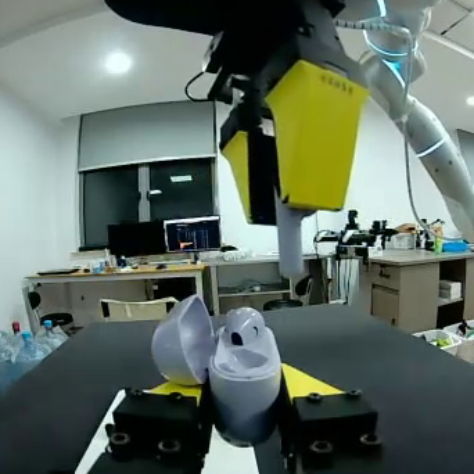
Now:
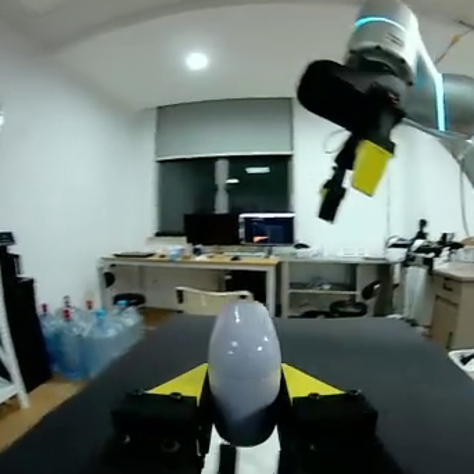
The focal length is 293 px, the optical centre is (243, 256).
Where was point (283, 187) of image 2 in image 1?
[207, 191]
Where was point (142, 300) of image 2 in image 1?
[69, 319]
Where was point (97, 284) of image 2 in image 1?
[23, 306]
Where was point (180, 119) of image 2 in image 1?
[103, 127]
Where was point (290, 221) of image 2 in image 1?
[215, 224]
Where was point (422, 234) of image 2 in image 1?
[352, 225]
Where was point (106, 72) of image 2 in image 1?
[29, 78]
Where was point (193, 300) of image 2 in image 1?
[119, 311]
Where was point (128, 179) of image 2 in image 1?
[49, 192]
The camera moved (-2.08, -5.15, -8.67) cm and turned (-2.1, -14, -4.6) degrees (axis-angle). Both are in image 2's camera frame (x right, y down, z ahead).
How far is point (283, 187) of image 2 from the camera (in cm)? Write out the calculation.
Match in image 1: (207, 191)
Lens distortion: small
Without the rotation = (207, 191) rotated by (2.1, 14, 4.6) degrees = (285, 180)
Shift in y = 180 - 187 = -7 px, too small to triangulate
Depth: about 300.2 cm
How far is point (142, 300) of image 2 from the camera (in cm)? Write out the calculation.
Match in image 1: (69, 319)
Lens distortion: too large to triangulate
Depth: about 242.0 cm
